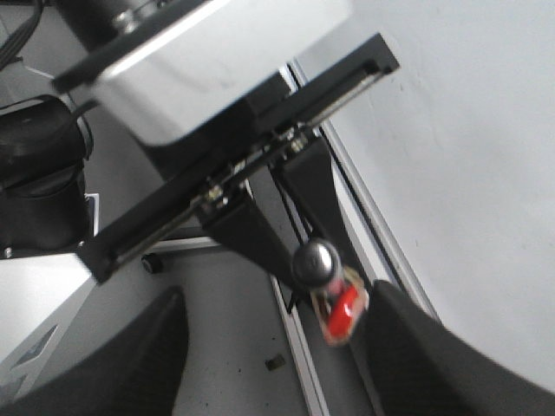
Depth-wise, of the spot at pixel 367,120 and the spot at pixel 142,321, the nearer is the spot at pixel 142,321.
Looking through the camera, the spot at pixel 377,320 is about 4.2 inches away.
Taking depth into account, the spot at pixel 186,340 and the spot at pixel 142,321 are 0.9 inches apart.
In this photo, of the spot at pixel 186,340 and the spot at pixel 37,82, the more distant one is the spot at pixel 37,82.
From the viewpoint of this photo, the spot at pixel 197,22 is 3.7 inches away.
The camera sees the spot at pixel 248,20 at a depth of 3.8 inches.
The distance of the spot at pixel 367,120 from the spot at pixel 197,22 is about 14.9 inches.
